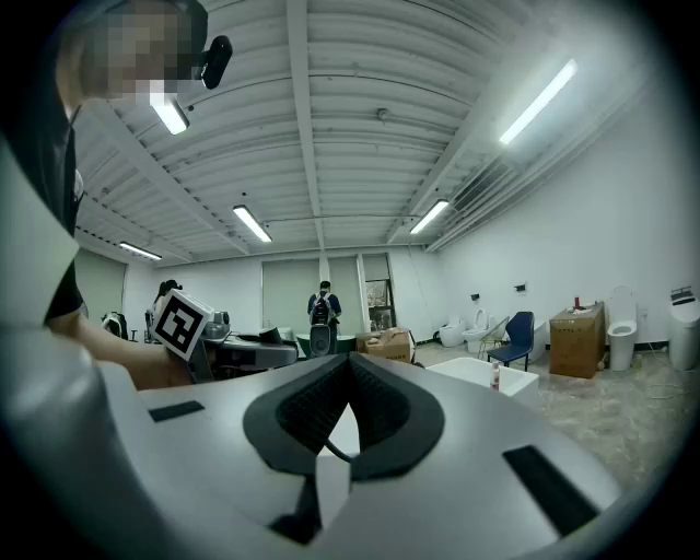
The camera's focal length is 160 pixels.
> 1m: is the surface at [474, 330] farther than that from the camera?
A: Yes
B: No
A
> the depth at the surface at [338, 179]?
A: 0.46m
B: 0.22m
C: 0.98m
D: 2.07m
D
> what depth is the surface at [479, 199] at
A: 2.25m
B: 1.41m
A
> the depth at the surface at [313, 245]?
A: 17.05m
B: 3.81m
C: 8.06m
B
